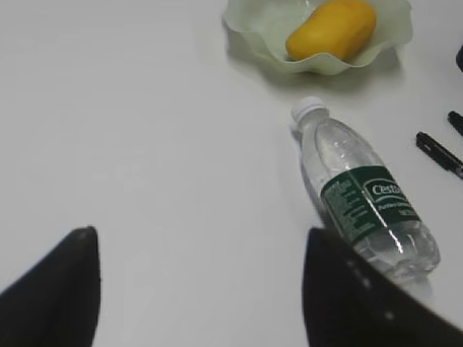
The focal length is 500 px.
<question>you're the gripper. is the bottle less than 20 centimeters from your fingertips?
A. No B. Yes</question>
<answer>A</answer>
